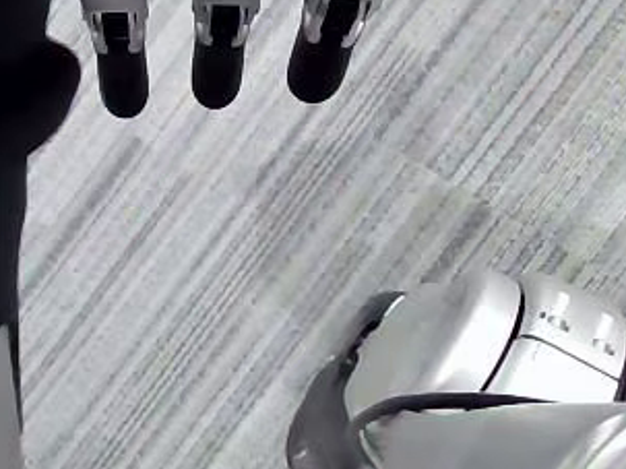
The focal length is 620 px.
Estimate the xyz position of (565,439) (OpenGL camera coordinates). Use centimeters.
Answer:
(5.9, -4.9, -17.2)

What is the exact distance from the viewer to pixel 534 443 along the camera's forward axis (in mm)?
180

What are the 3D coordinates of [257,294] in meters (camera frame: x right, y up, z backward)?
(-0.055, -0.057, -0.601)

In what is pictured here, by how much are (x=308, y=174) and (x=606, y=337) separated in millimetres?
355

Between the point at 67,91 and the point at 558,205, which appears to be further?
the point at 558,205

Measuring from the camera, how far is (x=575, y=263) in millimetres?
585

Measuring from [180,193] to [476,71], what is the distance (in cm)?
29.7

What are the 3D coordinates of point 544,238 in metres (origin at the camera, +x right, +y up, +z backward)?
(0.189, -0.002, -0.587)

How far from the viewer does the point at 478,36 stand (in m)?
0.607

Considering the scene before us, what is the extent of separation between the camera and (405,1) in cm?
61.4

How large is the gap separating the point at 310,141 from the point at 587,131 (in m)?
0.232

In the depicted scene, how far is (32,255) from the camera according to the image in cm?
62.4

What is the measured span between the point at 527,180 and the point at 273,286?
0.784ft

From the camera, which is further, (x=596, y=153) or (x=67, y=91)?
(x=596, y=153)

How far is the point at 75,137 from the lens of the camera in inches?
25.02

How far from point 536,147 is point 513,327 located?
345 mm

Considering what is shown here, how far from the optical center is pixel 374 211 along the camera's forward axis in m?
0.598

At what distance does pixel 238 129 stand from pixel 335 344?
0.743 ft

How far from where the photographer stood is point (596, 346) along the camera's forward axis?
0.285 m

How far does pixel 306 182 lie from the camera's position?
60.8cm

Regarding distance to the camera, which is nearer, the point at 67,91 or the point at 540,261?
the point at 67,91
